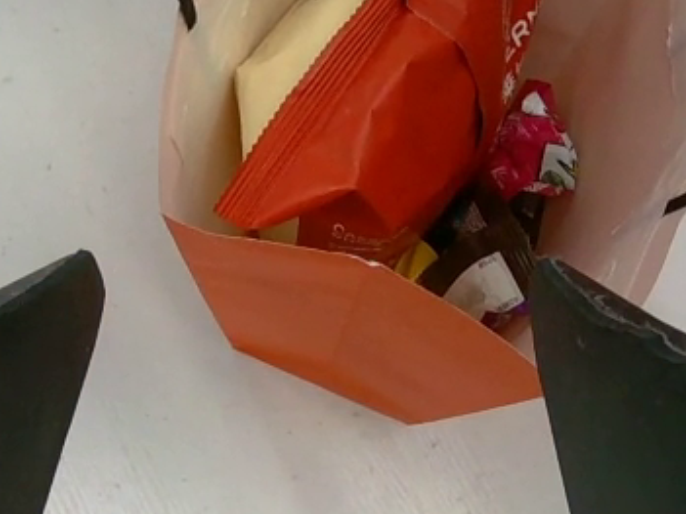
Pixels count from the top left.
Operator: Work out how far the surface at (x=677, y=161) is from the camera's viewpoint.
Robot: Maybe 23.6 centimeters.
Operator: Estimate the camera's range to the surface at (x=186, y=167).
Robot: 21.4 centimeters or so.
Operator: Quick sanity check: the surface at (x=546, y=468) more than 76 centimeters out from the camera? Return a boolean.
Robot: False
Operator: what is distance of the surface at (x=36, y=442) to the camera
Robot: About 12.2 centimeters.
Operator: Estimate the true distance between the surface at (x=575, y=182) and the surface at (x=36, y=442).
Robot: The distance is about 27.7 centimeters.
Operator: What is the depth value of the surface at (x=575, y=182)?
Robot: Depth: 34.4 centimeters.
